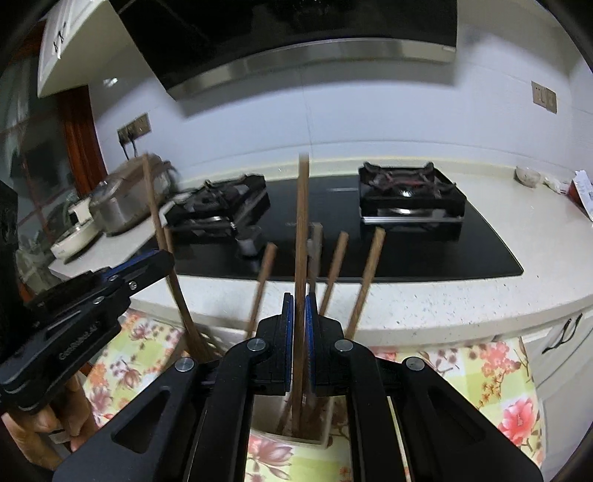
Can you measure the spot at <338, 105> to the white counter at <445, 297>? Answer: 62.4 cm
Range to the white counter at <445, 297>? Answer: 23.7 cm
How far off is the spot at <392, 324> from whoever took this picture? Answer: 22.5 cm
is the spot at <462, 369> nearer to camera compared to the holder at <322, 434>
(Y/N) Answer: N
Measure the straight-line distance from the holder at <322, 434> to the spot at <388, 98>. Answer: 77.9 cm
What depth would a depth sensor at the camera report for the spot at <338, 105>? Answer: 60.7 cm
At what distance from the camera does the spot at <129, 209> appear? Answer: 60.4 cm
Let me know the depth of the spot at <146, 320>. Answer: 40.8 cm
